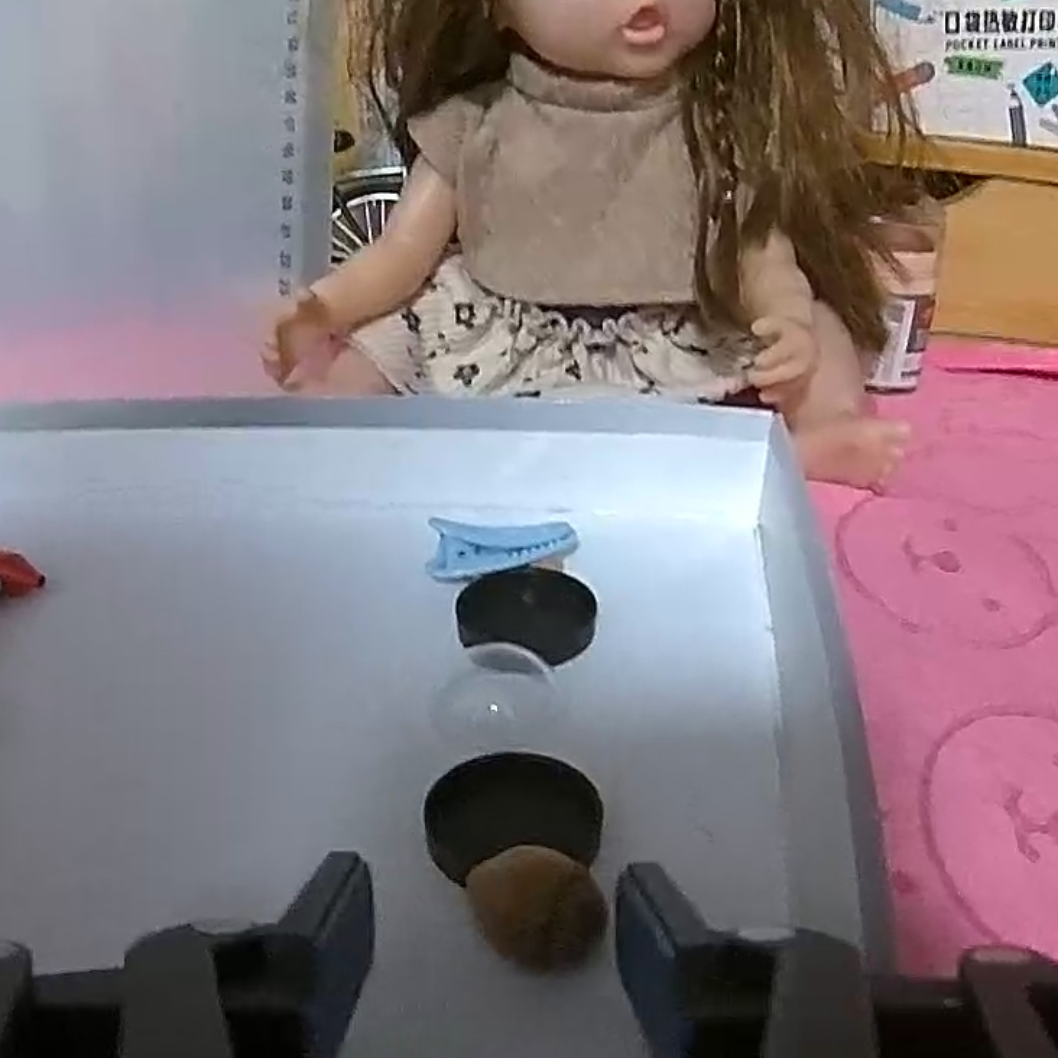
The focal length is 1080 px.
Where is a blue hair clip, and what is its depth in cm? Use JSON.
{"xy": [502, 544], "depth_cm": 27.4}
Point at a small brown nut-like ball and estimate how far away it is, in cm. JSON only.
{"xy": [538, 909], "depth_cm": 17.2}
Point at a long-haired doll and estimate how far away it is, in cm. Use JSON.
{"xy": [591, 136], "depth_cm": 32.4}
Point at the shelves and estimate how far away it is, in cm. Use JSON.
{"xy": [1041, 250], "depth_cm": 38.4}
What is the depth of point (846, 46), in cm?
31.0
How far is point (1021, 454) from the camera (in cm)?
34.0
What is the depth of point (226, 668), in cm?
24.8
